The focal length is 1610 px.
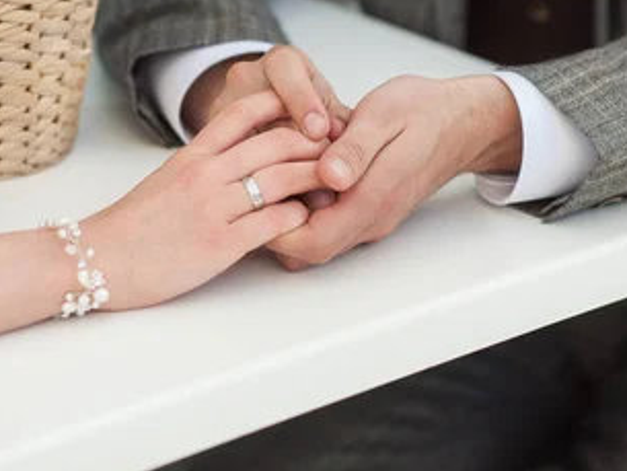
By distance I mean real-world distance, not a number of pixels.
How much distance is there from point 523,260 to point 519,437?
2.07ft

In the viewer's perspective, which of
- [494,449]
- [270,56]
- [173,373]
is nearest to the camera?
[173,373]

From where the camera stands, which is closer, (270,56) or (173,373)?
(173,373)

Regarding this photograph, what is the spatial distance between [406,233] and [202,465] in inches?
22.4

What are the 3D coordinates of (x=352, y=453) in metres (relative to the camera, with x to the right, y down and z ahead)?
(0.04, 0.22, 1.64)

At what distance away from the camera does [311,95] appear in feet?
3.80

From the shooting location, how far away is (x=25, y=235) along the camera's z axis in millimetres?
1044

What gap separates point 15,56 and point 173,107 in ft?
0.63

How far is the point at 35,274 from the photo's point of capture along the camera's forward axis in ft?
3.33

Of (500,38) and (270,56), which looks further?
(500,38)

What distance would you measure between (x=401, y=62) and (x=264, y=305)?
1.59 feet

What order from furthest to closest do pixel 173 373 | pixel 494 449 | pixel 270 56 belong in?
pixel 494 449
pixel 270 56
pixel 173 373

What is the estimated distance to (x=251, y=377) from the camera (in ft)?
3.17

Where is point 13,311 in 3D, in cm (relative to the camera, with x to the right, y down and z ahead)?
(-19, 5, 100)

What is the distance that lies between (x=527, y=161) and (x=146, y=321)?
316mm

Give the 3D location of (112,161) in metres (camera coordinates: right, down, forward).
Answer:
(-0.16, -0.06, 1.28)

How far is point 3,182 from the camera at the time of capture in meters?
1.22

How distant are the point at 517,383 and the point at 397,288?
685mm

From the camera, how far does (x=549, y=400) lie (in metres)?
1.73

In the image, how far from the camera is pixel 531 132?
3.89 ft

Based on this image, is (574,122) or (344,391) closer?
(344,391)

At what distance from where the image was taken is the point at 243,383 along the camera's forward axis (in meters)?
0.96

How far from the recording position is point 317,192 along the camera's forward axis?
1137mm
